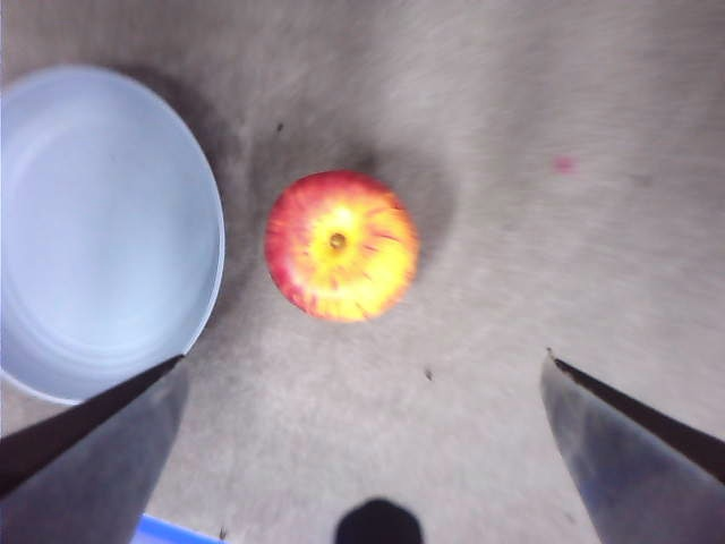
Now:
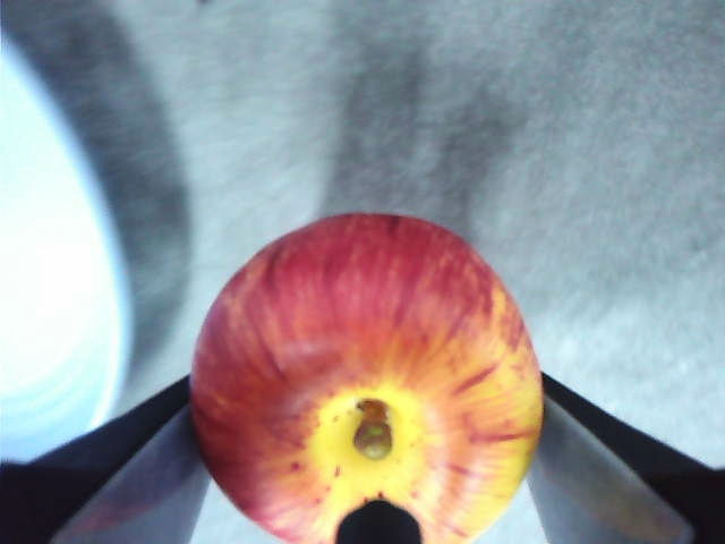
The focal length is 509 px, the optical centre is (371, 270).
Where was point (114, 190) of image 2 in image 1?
[227, 211]
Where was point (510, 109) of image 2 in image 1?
[417, 162]
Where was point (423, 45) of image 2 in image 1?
[377, 136]
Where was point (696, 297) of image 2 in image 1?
[519, 251]
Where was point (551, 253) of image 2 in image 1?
[444, 232]
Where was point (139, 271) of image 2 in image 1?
[232, 255]
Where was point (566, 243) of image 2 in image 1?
[451, 226]
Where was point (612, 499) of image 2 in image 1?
on the gripper
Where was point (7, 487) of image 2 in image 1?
on the gripper
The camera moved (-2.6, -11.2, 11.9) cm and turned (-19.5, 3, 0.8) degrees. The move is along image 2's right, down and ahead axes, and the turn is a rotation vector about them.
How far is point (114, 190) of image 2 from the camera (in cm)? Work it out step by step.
Match in image 1: (227, 211)
Lens distortion: small
Corrected for the turn = (227, 211) rotated by (19.5, -3, -0.8) degrees = (178, 20)
Parallax in y = 20 - 190 = -170 px
Pixels from centre = 20 - 270 = -250 px
Depth = (focal length × move down - pixels from centre × move ahead) / parallax = (509 × (-11.2) - (-250) × 11.9) / (-170) = (-5700.8 - (-2975)) / (-170) = -2725.8 / (-170) = 16.0 cm
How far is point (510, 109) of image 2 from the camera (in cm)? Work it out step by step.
Match in image 1: (417, 162)
Lens distortion: small
Corrected for the turn = (417, 162) rotated by (19.5, -3, -0.8) degrees = (392, -41)
Parallax in y = -41 - 109 = -150 px
Pixels from centre = -41 - 270 = -311 px
Depth = (focal length × move down - pixels from centre × move ahead) / parallax = (509 × (-11.2) - (-311) × 11.9) / (-150) = (-5700.8 - (-3700.9)) / (-150) = -1999.9 / (-150) = 13.3 cm
